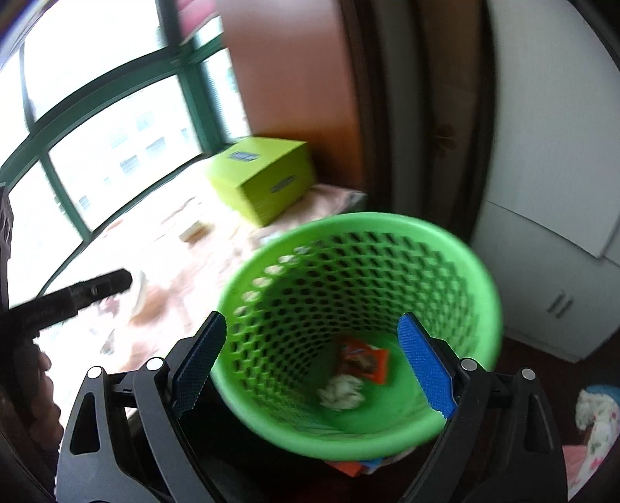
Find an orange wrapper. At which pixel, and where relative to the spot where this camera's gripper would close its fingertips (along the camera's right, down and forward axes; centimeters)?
[364, 358], offset (8.5, 14.1, 22.7)

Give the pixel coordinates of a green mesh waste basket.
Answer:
(360, 240)

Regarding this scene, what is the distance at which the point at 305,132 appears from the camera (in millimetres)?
394

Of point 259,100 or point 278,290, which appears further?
point 259,100

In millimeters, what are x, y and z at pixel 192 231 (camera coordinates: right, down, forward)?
(-222, -35, 404)

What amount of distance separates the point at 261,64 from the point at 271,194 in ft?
0.853

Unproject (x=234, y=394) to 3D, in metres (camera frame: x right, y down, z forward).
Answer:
(-0.061, 0.112, 0.154)

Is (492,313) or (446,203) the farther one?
(446,203)

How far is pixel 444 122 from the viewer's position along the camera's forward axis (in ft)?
1.526

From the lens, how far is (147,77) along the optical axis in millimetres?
522

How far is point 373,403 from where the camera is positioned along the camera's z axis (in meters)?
0.304

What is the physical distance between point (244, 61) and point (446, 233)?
1.558 feet

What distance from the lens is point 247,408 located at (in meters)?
0.143

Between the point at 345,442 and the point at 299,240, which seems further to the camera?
the point at 299,240

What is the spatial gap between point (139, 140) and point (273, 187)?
0.712 metres

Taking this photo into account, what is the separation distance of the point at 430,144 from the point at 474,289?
50.0cm

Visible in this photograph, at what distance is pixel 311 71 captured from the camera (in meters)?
0.295

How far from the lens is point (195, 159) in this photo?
84.5 cm

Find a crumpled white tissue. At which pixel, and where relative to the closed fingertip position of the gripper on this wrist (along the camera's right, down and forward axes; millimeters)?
(343, 391), offset (47, 182, 192)

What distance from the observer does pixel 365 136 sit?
33.5 centimetres
